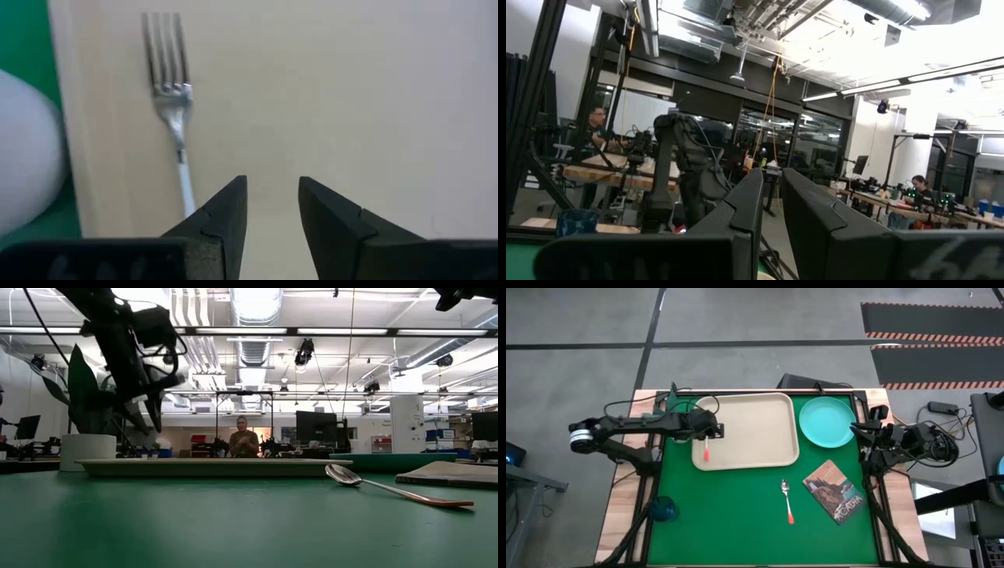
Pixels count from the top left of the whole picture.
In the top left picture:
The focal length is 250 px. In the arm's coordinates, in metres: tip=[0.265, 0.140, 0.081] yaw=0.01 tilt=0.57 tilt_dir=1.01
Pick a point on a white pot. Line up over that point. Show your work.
White pot: at (24, 166)
Where the gripper would land: (224, 181)
Error right in the picture ≈ -0.120 m
Error up in the picture ≈ 0.010 m
Picture right, in the arm's axes = (cos(yaw), sin(yaw)) = (cos(0.01), sin(0.01)) = (1.000, 0.010)
Picture up, in the arm's axes = (-sin(yaw), cos(yaw)) = (-0.010, 1.000)
Move = error right × picture right + error up × picture up = -0.120 × (1.000, 0.010) + 0.010 × (-0.010, 1.000) = (-0.120, 0.009) m
New position = tip + move = (0.265, 0.140) + (-0.120, 0.009) = (0.145, 0.149) m
Length of the move = √((-0.120)² + 0.009²) = 0.120 m
Lined up before moving (within 0.02 m)? 0.120 ≥ 0.02, so no
